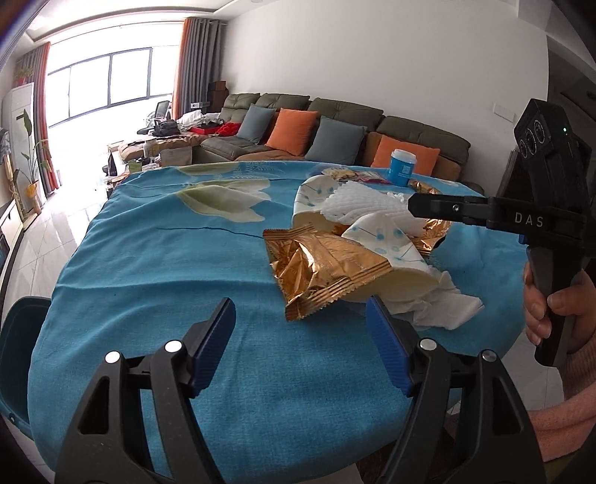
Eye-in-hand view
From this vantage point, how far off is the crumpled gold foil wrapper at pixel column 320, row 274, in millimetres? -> 151
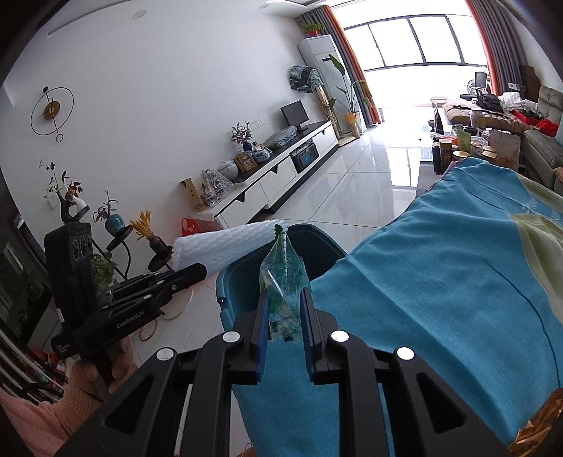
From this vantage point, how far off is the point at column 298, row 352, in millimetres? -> 153
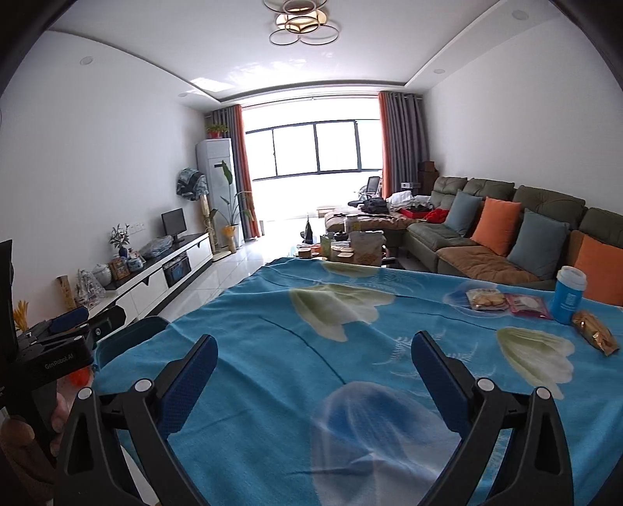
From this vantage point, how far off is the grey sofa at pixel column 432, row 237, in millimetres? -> 1761
